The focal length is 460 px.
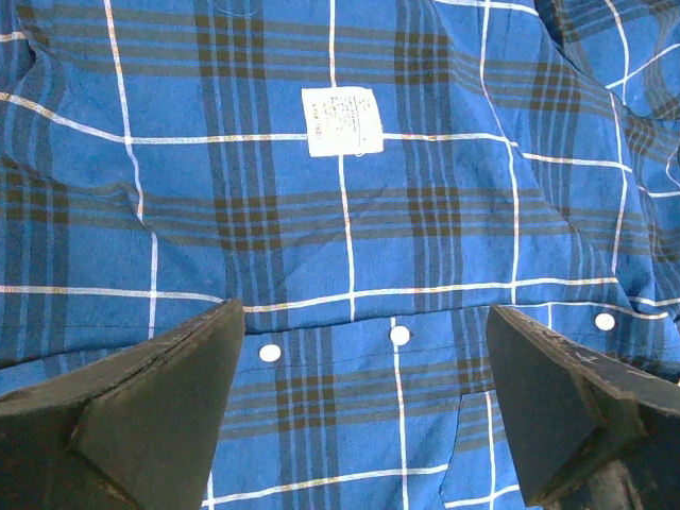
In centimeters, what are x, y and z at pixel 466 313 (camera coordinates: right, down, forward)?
(9.0, 4.2, 31.8)

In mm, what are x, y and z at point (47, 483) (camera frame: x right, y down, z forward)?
(-39, 31, 63)

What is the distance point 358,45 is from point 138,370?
0.269m

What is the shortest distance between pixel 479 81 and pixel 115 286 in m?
0.280

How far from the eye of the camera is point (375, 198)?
0.304 m

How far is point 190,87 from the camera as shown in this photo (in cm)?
28.0

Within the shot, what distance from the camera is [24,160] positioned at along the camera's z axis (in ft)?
0.845

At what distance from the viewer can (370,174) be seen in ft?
0.998

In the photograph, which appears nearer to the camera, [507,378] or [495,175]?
[507,378]

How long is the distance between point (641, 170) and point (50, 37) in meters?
0.467

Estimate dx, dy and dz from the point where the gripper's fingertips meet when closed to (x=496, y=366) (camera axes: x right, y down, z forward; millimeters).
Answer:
(39, 13, -14)

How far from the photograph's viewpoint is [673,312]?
34.8 cm

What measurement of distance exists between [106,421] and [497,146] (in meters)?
0.296

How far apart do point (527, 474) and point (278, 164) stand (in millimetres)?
231

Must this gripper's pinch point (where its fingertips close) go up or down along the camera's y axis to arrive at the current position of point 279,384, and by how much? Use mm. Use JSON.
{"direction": "down", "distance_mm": 62}

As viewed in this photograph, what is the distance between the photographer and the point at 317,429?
30.0cm

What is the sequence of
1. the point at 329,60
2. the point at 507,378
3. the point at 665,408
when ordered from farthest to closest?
the point at 329,60 → the point at 507,378 → the point at 665,408

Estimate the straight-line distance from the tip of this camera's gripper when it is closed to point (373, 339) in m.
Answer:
0.160

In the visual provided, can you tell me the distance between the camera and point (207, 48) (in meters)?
0.280

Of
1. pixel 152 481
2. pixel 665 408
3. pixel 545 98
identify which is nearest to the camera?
pixel 665 408

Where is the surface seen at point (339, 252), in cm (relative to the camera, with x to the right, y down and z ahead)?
(0.0, -0.2, 29.7)

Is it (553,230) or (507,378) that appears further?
(553,230)

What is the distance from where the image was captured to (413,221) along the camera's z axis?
0.308m

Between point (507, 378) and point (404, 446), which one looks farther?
point (404, 446)

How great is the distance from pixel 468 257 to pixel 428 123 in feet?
0.319

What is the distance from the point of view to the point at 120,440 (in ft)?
0.264

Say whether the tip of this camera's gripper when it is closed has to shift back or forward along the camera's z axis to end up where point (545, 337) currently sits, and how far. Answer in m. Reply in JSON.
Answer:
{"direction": "back", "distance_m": 0.042}
